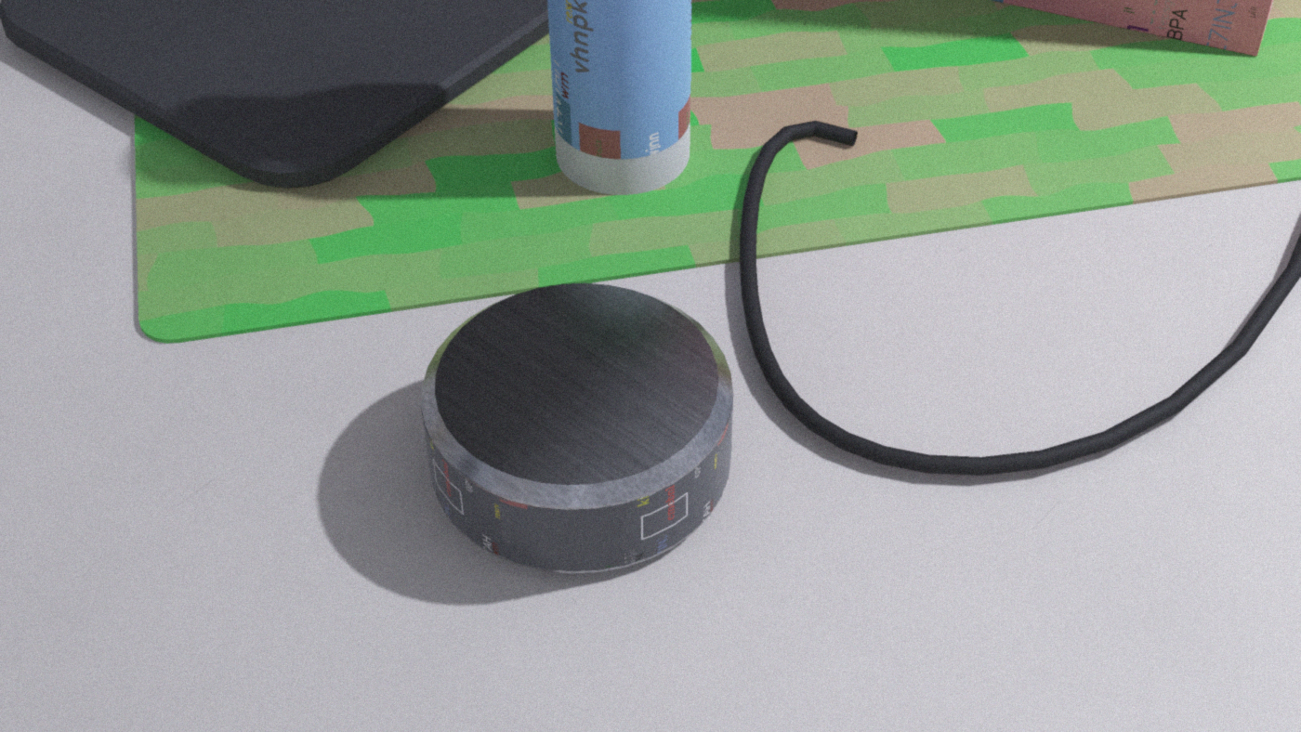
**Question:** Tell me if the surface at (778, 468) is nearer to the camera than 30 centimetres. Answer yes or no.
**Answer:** No.

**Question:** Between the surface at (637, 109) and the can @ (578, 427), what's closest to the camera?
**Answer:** can @ (578, 427)

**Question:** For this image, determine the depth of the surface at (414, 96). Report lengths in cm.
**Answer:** 63.7

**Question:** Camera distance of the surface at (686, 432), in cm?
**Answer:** 49.3

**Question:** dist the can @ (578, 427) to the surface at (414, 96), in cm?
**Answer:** 18.9

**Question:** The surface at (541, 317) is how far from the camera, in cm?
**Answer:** 52.5

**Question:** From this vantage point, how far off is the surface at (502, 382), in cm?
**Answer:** 50.7

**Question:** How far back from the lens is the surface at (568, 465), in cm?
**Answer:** 48.5

